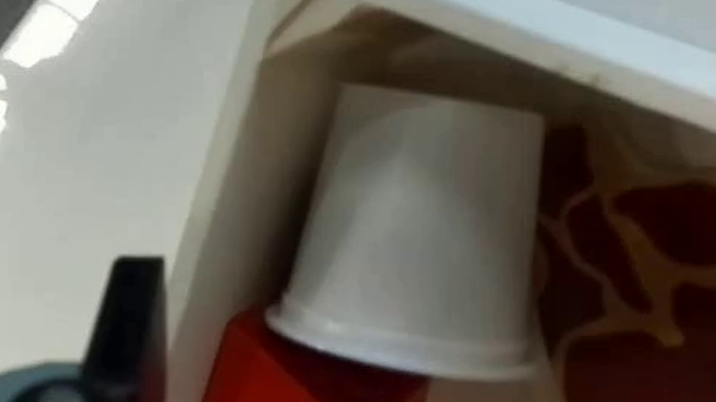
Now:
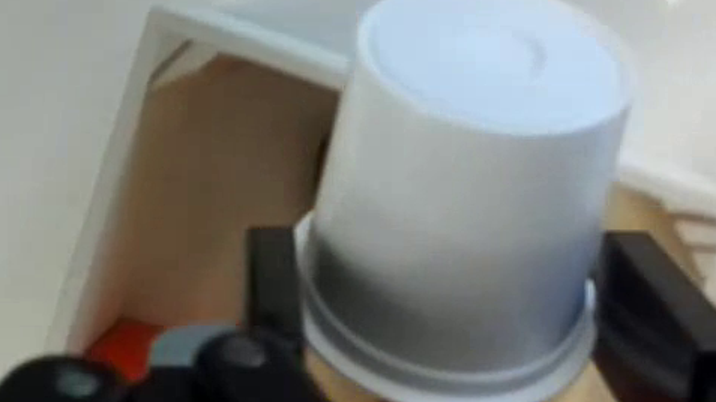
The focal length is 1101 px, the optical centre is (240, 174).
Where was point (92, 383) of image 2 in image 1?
on the gripper
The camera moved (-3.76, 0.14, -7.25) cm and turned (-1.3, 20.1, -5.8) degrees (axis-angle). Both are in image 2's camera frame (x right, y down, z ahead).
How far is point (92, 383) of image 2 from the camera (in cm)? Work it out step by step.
Match in image 1: it moves with the camera, so can't triangulate
Depth ≈ 11.7 cm
